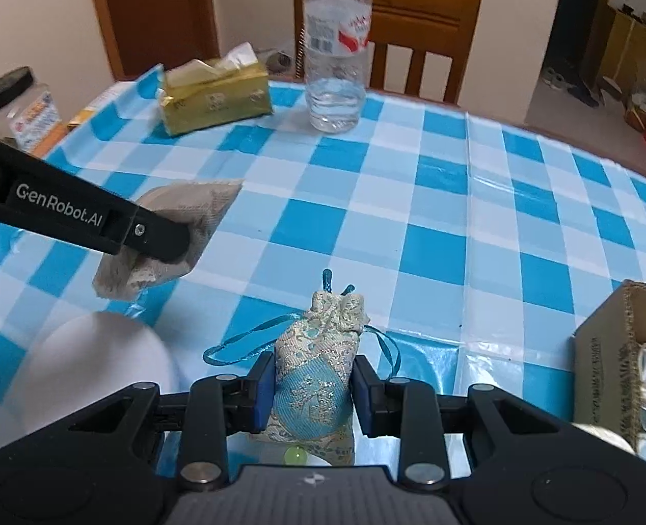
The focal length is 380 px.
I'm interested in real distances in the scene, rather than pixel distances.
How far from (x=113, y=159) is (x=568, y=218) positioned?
20.65 inches

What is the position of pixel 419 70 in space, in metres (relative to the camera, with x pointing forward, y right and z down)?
(0.715, 0.206, -0.408)

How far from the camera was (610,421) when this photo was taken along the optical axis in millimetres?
165

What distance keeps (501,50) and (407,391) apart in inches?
78.25

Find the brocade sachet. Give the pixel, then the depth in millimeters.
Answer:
(320,374), 136 millimeters

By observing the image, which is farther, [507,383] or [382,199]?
[382,199]

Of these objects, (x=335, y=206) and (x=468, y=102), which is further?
(x=468, y=102)

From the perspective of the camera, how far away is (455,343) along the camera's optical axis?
10.18 inches

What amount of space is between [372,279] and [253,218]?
11.9 centimetres

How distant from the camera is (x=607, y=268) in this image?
30.3cm

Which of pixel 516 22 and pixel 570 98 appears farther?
pixel 570 98

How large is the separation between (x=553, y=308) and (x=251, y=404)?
27.8 cm

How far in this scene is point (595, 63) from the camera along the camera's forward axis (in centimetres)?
241.8

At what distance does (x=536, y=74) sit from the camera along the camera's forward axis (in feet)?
5.050

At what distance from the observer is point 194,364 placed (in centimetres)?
24.6

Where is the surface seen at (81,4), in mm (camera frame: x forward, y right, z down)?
(886, -830, -908)

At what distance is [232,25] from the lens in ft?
5.838

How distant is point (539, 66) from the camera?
1.506 metres
